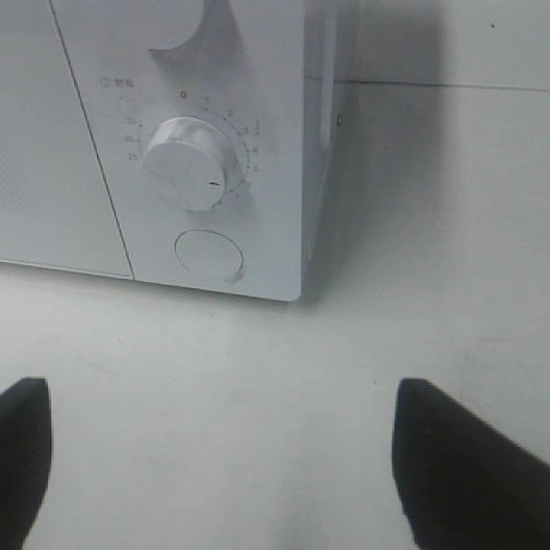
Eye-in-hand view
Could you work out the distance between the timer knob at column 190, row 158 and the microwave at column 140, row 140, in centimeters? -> Just about 3.3 centimeters.
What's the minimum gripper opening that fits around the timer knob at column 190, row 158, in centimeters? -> It measures about 3.6 centimeters.
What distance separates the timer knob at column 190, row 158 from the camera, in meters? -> Depth: 0.238 meters.
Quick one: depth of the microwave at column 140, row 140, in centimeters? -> Its depth is about 25.9 centimeters.
